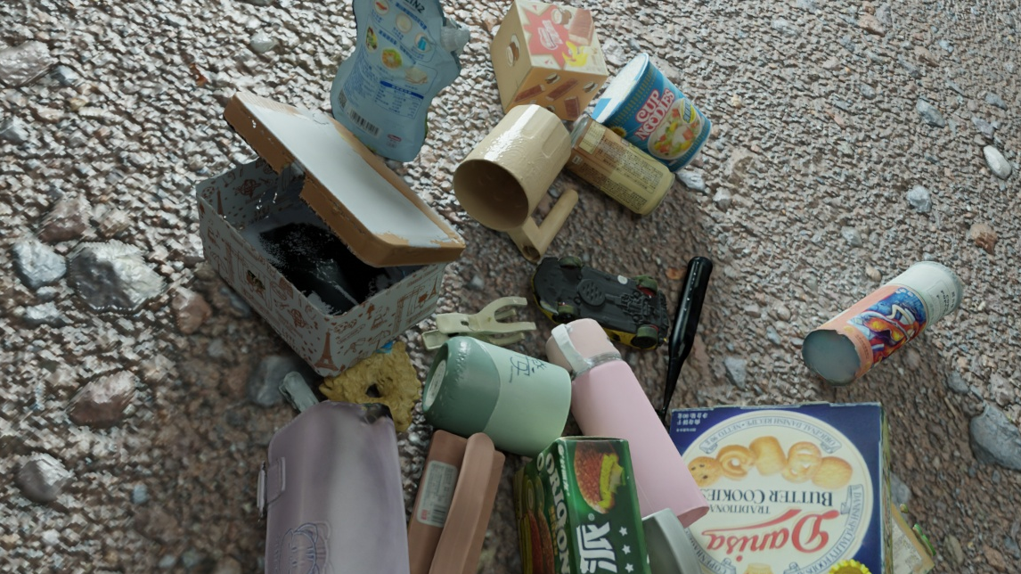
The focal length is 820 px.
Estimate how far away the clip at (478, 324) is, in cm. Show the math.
Edge pixels: (426, 350), (534, 322)
True size across the line of sight ≈ 10.1 cm
Size in the image = √((534 - 426)² + (350 - 322)²) = 112 px
Distance from the camera = focal length · true size / size in the image = 820 · 10.1 / 112 = 73.9 cm
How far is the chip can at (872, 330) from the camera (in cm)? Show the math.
Edge pixels: (811, 370), (956, 275)
True size across the line of sight ≈ 19.5 cm
Size in the image = √((956 - 811)² + (370 - 275)²) = 173 px
Distance from the camera = focal length · true size / size in the image = 820 · 19.5 / 173 = 92.4 cm
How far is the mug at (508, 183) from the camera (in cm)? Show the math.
Edge pixels: (561, 120), (482, 225)
True size across the line of sight ≈ 13.0 cm
Size in the image = √((561 - 482)² + (225 - 120)²) = 131 px
Distance from the camera = focal length · true size / size in the image = 820 · 13.0 / 131 = 81.4 cm
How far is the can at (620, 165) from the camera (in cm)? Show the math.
Edge pixels: (570, 132), (665, 195)
True size across the line of sight ≈ 12.2 cm
Size in the image = √((665 - 570)² + (195 - 132)²) = 114 px
Distance from the camera = focal length · true size / size in the image = 820 · 12.2 / 114 = 87.8 cm
